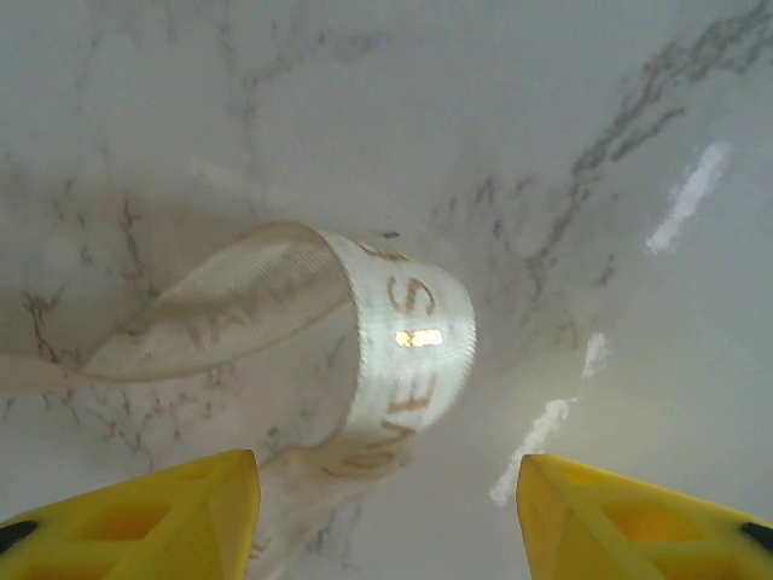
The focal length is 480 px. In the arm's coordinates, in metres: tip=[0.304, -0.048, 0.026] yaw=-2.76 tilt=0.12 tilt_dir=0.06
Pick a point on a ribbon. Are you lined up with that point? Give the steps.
Ribbon: pixel (412, 337)
Spot straight below the gripper: (398, 421)
Offset right in the picture ≈ 0.004 m
Offset up in the picture ≈ 0.034 m
Picture right, in the arm's axes = (cos(yaw), sin(yaw)) = (cos(-2.76), sin(-2.76)) = (-0.928, -0.372)
Picture up, in the arm's axes = (-sin(yaw), cos(yaw)) = (0.372, -0.928)
Move = offset right × picture right + offset up × picture up = 0.004 × (-0.928, -0.372) + 0.034 × (0.372, -0.928) = (0.009, -0.033) m
Goal = tip + move = (0.304, -0.048) + (0.009, -0.033) = (0.313, -0.081) m
Length of the move = √(0.009² + (-0.033)²) = 0.034 m
Lined up (within 0.02 m)? 0.034 ≥ 0.02, so no
